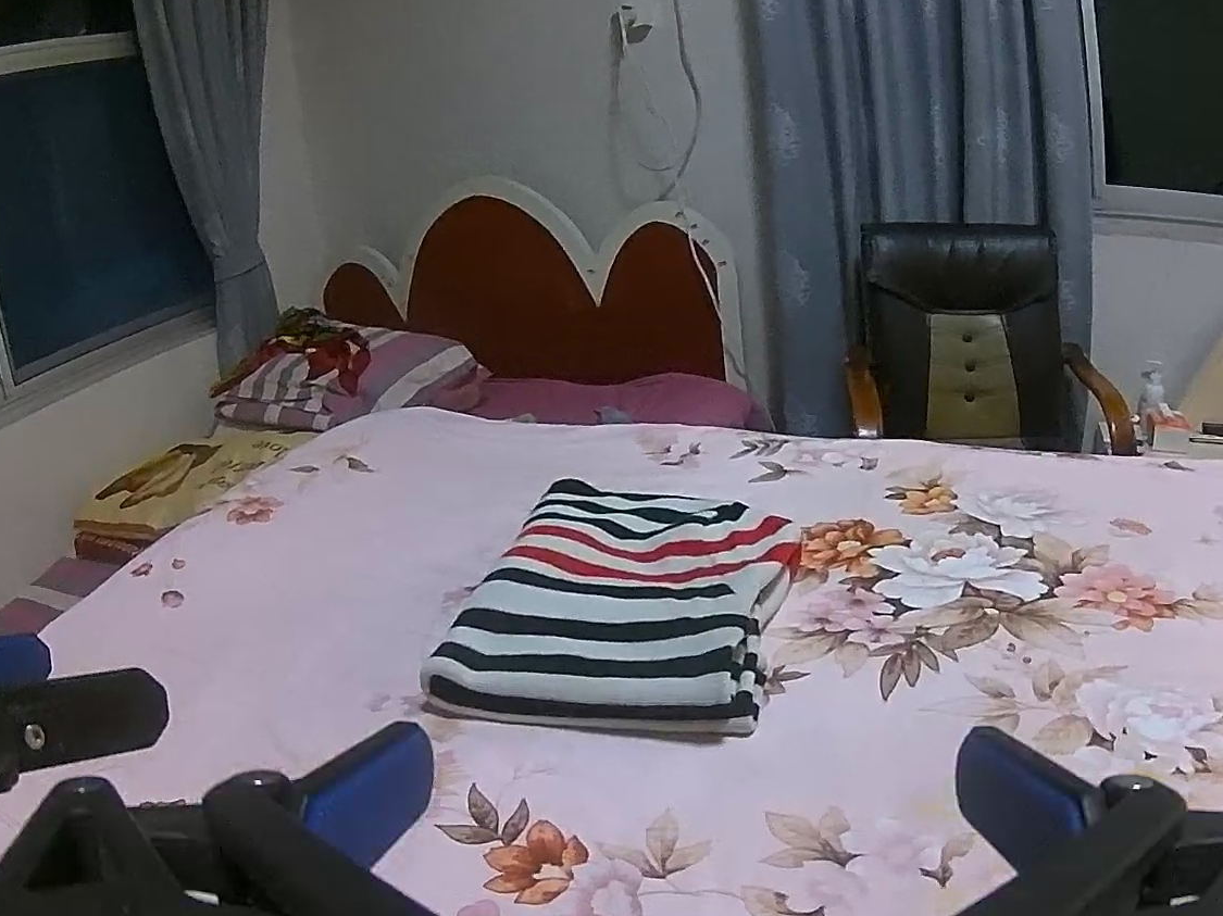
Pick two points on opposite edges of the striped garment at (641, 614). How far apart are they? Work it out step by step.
True span ≈ 21.7 cm
Endpoints: (474, 591), (762, 632)
Span in pixels = √((762 − 474)² + (632 − 591)²) = 291 px
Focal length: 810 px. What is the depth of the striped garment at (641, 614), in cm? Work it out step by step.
Distance = focal length × true span ÷ span in pixels = 810 × 21.7 ÷ 291 = 60.4 cm
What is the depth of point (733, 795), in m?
0.47
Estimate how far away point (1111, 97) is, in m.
1.61
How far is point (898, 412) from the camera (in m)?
1.74
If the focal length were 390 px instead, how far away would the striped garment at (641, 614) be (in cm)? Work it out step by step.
Distance = focal length × true span ÷ span in pixels = 390 × 21.7 ÷ 291 = 29.1 cm
